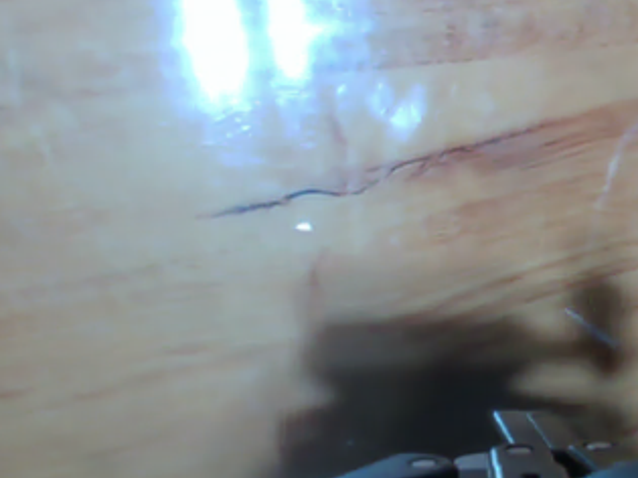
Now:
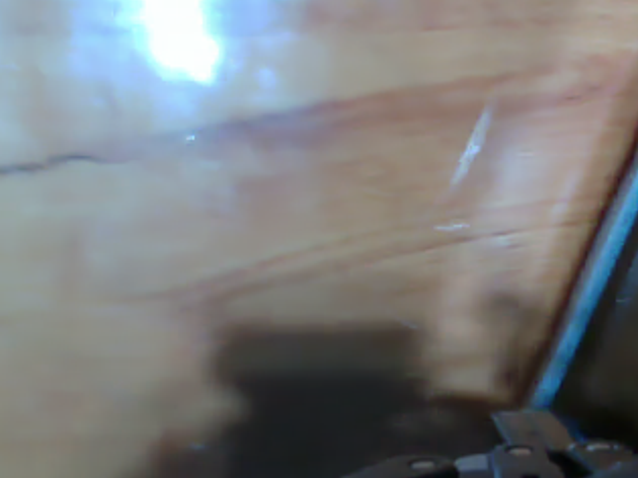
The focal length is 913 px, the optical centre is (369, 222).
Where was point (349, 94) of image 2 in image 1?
[567, 112]
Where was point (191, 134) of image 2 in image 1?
[414, 163]
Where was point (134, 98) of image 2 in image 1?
[359, 131]
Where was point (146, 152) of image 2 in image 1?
[373, 183]
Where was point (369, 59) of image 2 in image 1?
[585, 76]
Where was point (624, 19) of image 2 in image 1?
out of view
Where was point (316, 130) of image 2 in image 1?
[536, 150]
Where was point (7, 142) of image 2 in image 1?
[244, 182]
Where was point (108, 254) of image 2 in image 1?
[341, 283]
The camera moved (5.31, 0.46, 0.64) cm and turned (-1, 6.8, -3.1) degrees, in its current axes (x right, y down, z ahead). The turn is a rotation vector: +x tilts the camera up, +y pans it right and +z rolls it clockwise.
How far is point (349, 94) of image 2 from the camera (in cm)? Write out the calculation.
In image 1: (567, 112)
Lens distortion: small
Without the rotation = (567, 112) rotated by (1, -6.8, 3.1) degrees = (462, 106)
Shift in x = 462 - 349 = 113 px
Pixels from centre = 462 - 369 = 93 px
Depth = (focal length × move right - pixels from centre × move ahead) / shift = (913 × 5.31 - 93 × 0.64) / 113 = (4848.03 - 59.52) / 113 = 4788.51 / 113 = 42.4 cm
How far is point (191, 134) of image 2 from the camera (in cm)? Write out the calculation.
In image 1: (414, 163)
Lens distortion: small
Without the rotation = (414, 163) rotated by (1, -6.8, 3.1) degrees = (309, 146)
Shift in x = 309 - 191 = 118 px
Pixels from centre = 309 - 369 = -60 px
Depth = (focal length × move right - pixels from centre × move ahead) / shift = (913 × 5.31 - (-60) × 0.64) / 118 = (4848.03 - (-38.4)) / 118 = 4886.43 / 118 = 41.4 cm
